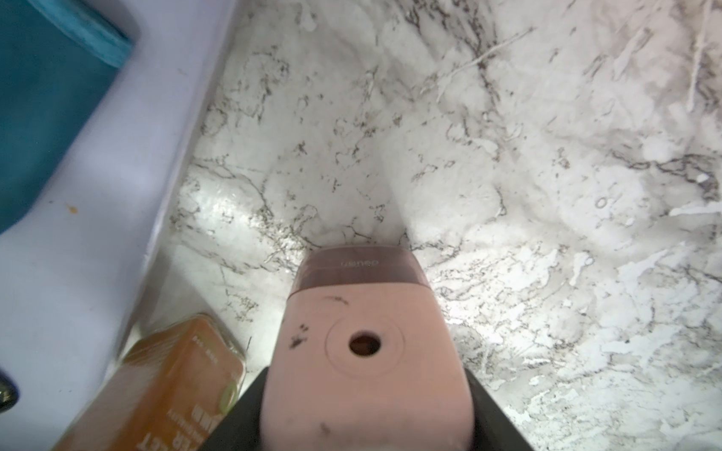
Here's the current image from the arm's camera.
Which is closer to the camera if you compare the spot at pixel (x=156, y=149) and the pink sharpener at (x=359, y=308)? Format: JSON
Answer:
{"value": "pink sharpener at (x=359, y=308)"}
How far away does the spot at pixel (x=483, y=236) sit from the point where this was shot? (Unit: inches) Format: JSON
Answer:
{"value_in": 5.4}
Say whether the spot at pixel (x=338, y=425) is located less than 5.1 inches from the camera that shot this. Format: JSON
Answer:
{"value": true}
